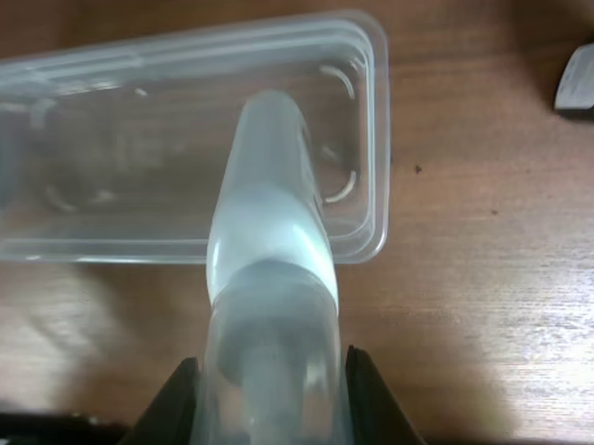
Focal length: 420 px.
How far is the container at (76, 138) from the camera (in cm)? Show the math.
Physical size: about 19.6 cm
Opposite edges: (147, 39), (149, 261)
Size in the image = sqrt((149 - 147)^2 + (261 - 39)^2) = 222 px
Depth = focal length * physical size / size in the image = 420 * 19.6 / 222 = 37.1 cm
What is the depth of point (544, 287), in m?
0.312
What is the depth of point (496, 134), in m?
0.293
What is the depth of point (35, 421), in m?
0.508
